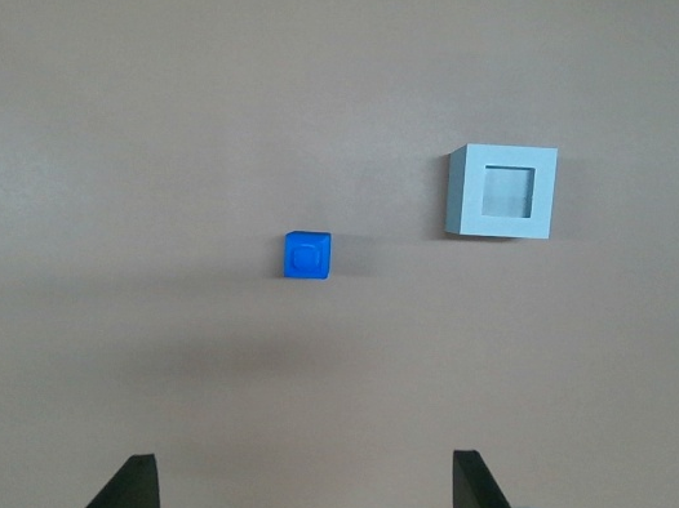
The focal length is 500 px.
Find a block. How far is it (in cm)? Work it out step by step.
Pixel: (500, 186)
Endpoints: (498, 236), (504, 146)
Span in pixels = √((504 − 498)² + (236 − 146)²) = 90 px
True span ≈ 9.0 cm
Depth = focal length × true span / span in pixels = 500 × 9.0 / 90 = 50.0 cm
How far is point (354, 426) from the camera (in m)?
0.61
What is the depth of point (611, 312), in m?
0.59
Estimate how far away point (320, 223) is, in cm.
58.3
